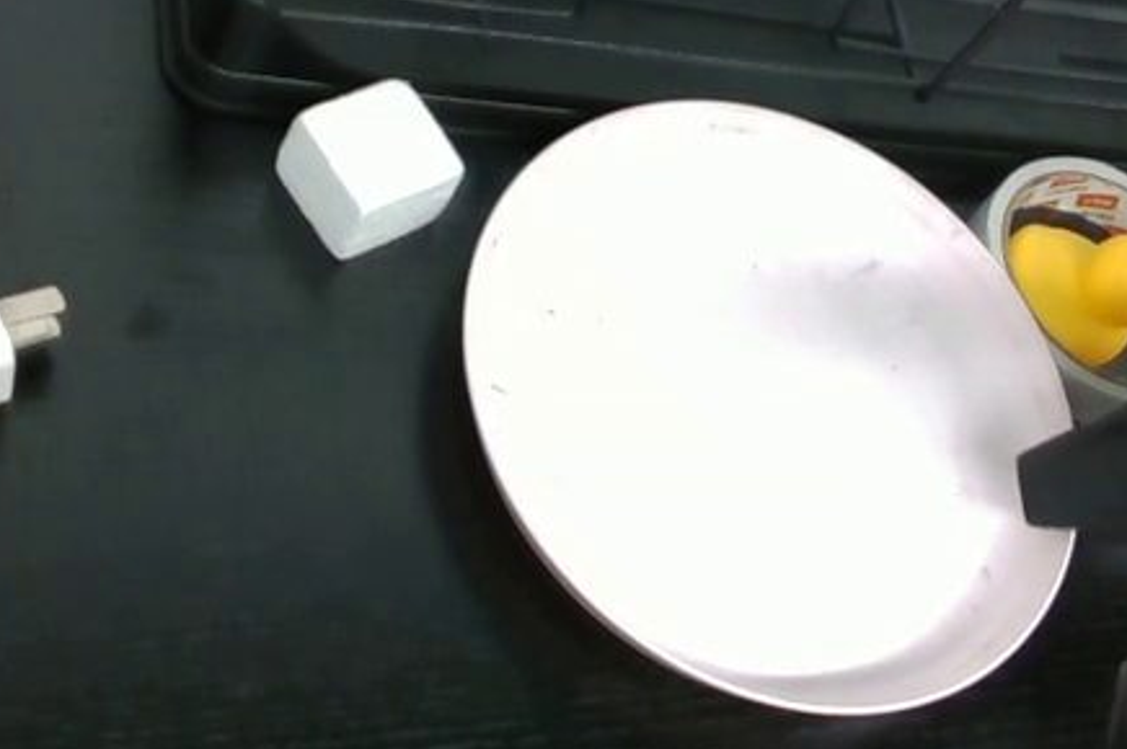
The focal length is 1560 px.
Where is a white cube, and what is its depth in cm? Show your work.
Position in the image: (373, 164)
Edges: (300, 208), (438, 122)
Apparent size = √((438 - 300)² + (208 - 122)²) = 163 px
Physical size ≈ 4.4 cm
Depth = focal length · physical size / apparent size = 1560 · 4.4 / 163 = 42.1 cm
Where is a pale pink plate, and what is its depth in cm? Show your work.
Position in the image: (750, 411)
Edges: (500, 201), (1041, 622)
Apparent size = √((1041 - 500)² + (622 - 201)²) = 686 px
Physical size ≈ 18.8 cm
Depth = focal length · physical size / apparent size = 1560 · 18.8 / 686 = 42.8 cm
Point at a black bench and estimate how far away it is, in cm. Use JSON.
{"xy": [120, 716], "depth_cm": 34.5}
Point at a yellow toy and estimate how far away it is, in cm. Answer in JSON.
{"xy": [1092, 280], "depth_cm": 48.5}
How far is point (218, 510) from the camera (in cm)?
37.7
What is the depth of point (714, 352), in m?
0.453
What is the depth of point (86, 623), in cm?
35.2
